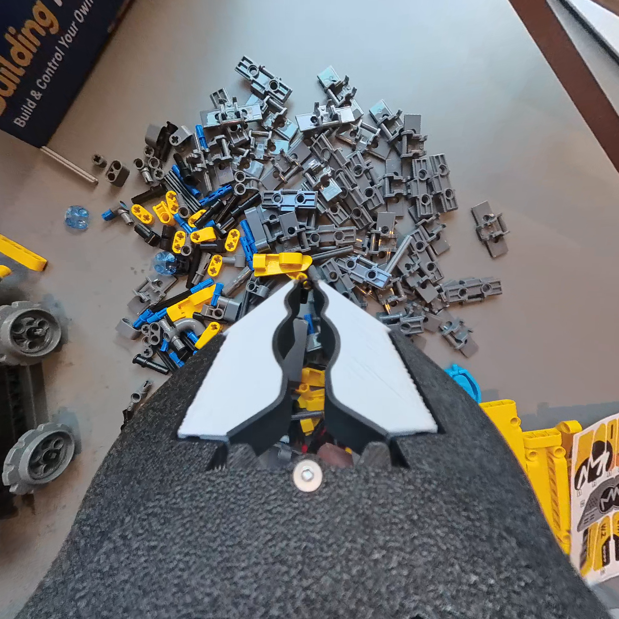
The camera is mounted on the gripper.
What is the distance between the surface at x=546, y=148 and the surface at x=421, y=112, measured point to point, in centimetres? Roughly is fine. 9
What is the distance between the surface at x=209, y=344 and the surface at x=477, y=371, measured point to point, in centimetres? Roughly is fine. 19
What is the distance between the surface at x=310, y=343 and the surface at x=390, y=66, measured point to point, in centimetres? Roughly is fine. 19
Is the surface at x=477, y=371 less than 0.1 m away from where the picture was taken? no
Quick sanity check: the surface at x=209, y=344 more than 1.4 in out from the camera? yes
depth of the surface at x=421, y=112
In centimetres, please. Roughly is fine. 18
